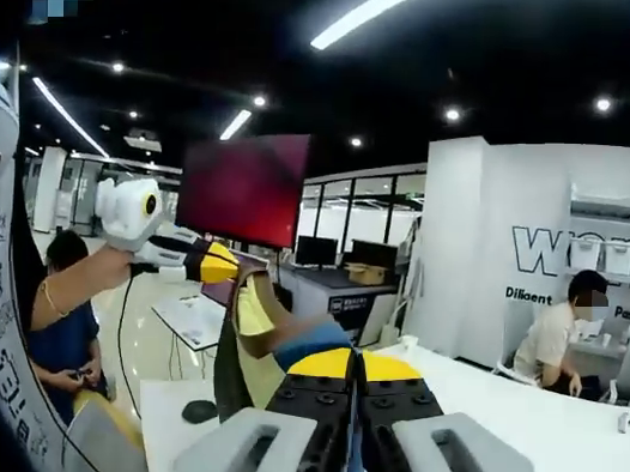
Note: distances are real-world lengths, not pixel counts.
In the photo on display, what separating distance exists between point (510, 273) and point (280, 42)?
3249 mm

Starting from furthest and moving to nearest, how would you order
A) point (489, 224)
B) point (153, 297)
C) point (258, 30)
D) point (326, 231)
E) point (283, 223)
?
point (326, 231)
point (153, 297)
point (489, 224)
point (258, 30)
point (283, 223)

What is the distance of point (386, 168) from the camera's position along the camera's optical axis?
4.133m

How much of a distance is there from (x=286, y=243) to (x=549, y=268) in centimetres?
251.0

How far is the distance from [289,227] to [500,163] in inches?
105.31

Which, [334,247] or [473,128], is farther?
[334,247]

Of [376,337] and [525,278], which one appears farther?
[376,337]

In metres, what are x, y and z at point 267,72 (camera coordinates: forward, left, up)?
(2.385, 0.584, 1.810)

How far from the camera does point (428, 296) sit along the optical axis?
2551 mm

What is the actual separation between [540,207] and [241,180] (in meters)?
2.680

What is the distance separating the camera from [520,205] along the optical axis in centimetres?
199.2

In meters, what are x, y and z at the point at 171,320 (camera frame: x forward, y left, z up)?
(0.759, 0.512, -0.290)

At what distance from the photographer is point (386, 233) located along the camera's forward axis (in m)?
4.043

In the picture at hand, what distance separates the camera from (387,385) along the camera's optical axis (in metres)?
0.079

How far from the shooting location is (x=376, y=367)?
0.305 feet

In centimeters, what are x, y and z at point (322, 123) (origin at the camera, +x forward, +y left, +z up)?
(343.2, -8.0, 161.8)

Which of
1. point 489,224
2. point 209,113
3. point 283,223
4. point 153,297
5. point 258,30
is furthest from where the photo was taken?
point 209,113

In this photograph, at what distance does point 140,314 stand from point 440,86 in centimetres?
432.2

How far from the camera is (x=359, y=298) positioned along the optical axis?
98.96 inches

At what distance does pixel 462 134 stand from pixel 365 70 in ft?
4.501

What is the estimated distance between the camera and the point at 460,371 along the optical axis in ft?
2.698

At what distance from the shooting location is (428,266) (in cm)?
260.1
